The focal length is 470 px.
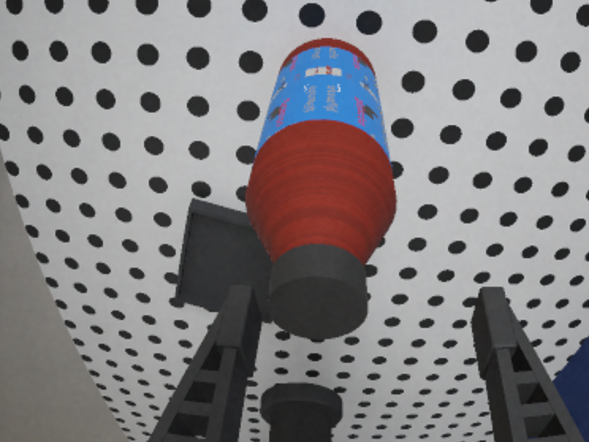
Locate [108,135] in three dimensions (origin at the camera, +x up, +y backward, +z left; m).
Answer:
(0.054, -0.292, 0.124)

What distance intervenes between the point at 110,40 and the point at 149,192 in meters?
0.11

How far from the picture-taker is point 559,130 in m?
0.26

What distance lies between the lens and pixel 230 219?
0.32 meters

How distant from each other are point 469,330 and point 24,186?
1.300 feet

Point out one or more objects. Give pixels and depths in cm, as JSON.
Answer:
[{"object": "bottle", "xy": [322, 189], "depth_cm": 14.9}, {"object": "tray", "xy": [220, 257], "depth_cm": 35.1}]

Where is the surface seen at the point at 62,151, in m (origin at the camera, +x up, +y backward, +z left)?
(0.045, -0.303, 0.165)

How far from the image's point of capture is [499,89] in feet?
0.82

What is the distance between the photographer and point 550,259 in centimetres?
33.7

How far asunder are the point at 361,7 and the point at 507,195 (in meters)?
0.17

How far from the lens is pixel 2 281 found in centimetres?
189.8

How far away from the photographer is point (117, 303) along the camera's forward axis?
405mm

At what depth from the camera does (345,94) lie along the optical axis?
0.19 meters

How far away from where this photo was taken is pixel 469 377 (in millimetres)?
456
